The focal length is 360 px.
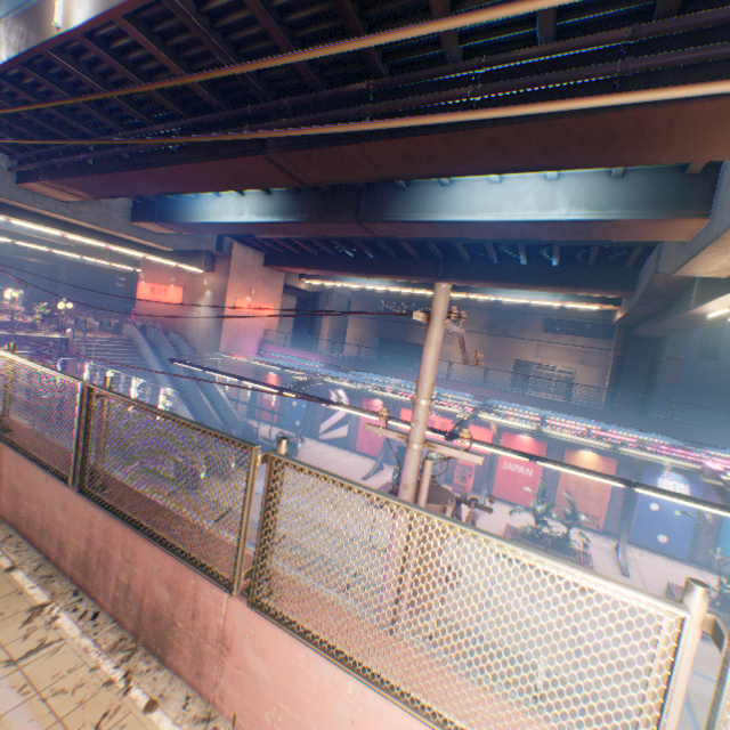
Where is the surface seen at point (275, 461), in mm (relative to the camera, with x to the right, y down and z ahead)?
(-651, 701, 2654)

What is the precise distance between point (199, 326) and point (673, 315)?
3207 centimetres

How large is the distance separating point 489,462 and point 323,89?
2074cm

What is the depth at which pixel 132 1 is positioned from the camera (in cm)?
764

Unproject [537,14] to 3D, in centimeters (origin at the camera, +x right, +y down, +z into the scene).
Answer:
(299, -606, 631)

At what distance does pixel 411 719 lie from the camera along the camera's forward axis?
85.7 inches

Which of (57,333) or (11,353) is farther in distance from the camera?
(57,333)

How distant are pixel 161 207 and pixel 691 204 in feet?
79.9

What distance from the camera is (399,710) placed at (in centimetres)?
221

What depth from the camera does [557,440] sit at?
22.3 meters

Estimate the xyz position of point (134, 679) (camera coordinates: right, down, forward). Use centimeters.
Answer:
(-198, 269, 312)

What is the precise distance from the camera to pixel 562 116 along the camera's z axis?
22.7 feet

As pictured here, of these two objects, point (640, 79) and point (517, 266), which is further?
point (517, 266)

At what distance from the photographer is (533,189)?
476 inches

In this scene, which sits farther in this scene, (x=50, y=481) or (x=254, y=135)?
(x=50, y=481)

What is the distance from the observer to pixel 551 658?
11680 mm

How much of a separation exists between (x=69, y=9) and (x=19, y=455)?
10.9m

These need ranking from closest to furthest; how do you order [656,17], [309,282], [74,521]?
1. [74,521]
2. [656,17]
3. [309,282]

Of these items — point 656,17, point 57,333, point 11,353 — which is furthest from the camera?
point 57,333

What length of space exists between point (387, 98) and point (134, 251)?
22.9m

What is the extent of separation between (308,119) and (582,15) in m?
5.97

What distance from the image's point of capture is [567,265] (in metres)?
21.4

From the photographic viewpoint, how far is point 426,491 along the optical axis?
178 inches
